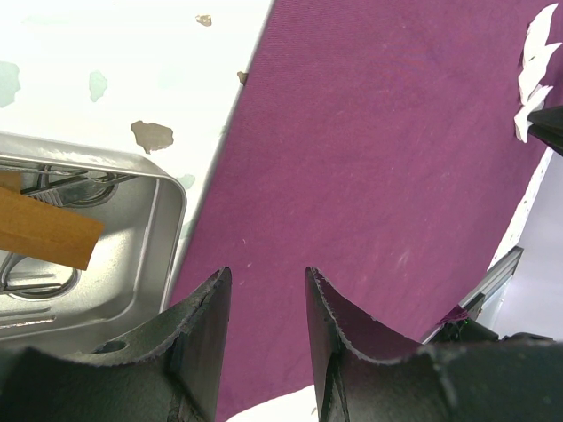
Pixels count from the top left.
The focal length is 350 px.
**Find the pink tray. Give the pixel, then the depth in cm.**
I don't see any pink tray in this image.

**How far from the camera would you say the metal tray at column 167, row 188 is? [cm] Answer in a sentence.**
The metal tray at column 167, row 188 appears at a camera distance of 16.0 cm.

